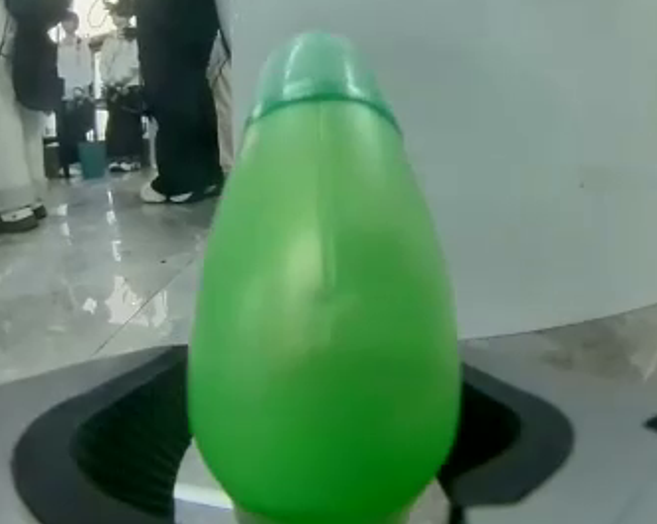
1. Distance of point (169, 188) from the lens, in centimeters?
I'd say 102.2 cm.
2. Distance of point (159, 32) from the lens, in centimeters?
I'd say 75.4 cm.
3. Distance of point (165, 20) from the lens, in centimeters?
I'd say 73.2 cm.
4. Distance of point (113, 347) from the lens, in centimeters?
I'd say 29.3 cm.
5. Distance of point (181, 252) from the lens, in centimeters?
I'd say 58.0 cm.
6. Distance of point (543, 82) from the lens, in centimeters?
I'd say 21.5 cm.
